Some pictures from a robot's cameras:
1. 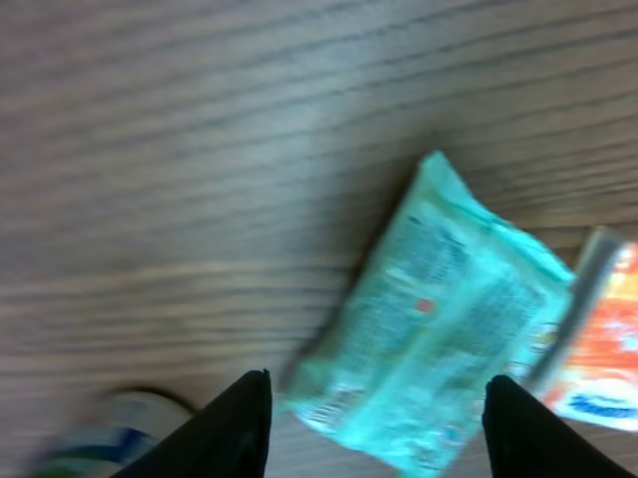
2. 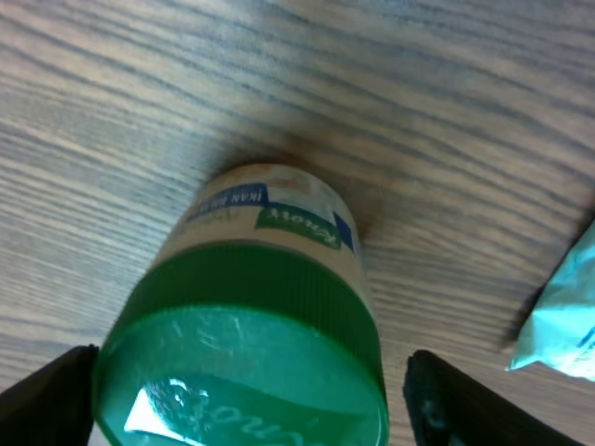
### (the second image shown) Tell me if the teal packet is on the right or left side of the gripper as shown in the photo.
right

